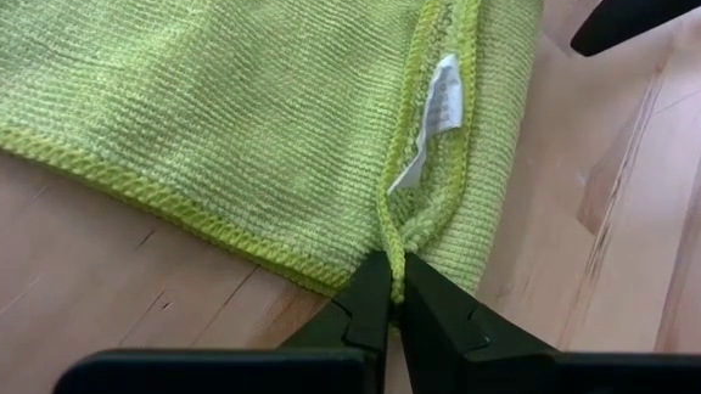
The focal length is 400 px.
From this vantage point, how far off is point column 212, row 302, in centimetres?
9.4
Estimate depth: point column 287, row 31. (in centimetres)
11.4
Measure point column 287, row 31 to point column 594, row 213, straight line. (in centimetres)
12.9
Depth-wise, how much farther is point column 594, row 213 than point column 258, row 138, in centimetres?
4.4
